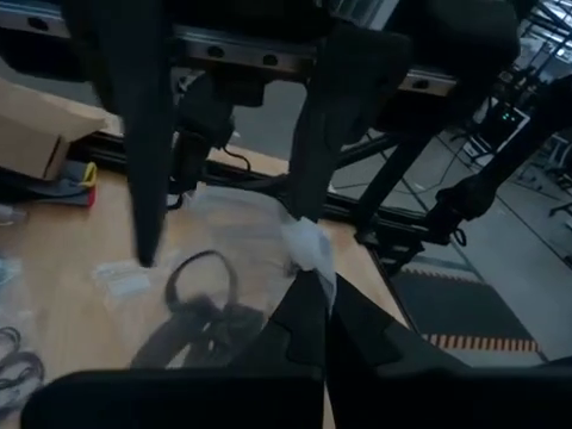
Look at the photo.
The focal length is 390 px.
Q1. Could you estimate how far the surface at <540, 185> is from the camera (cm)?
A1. 519.1 cm.

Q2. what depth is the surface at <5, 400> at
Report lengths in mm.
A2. Looks like 305 mm.

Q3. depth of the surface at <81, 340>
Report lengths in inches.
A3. It's about 14.6 in away.

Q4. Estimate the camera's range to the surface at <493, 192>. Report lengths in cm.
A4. Looks like 83.2 cm.

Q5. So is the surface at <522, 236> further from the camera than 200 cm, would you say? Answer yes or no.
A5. yes

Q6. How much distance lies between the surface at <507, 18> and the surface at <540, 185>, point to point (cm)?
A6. It comes to 608.3 cm.

